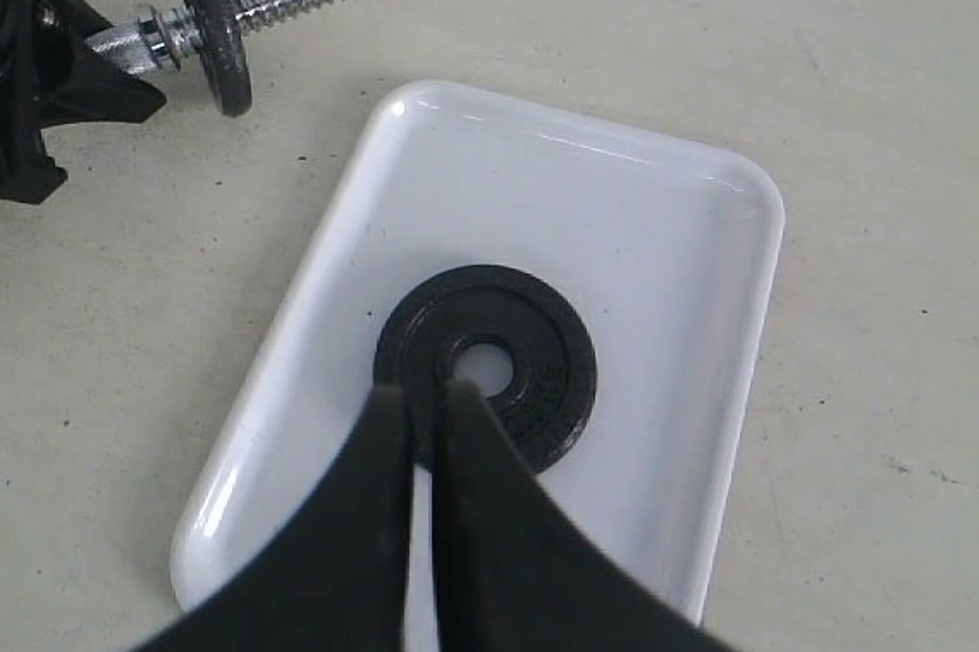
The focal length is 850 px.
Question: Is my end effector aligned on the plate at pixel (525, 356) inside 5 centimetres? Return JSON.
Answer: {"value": false}

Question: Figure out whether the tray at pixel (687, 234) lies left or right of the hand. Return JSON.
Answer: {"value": "right"}

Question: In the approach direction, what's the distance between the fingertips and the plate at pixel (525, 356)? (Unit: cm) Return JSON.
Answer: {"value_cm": 21.2}

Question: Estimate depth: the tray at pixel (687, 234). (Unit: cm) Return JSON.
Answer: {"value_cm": 38.8}

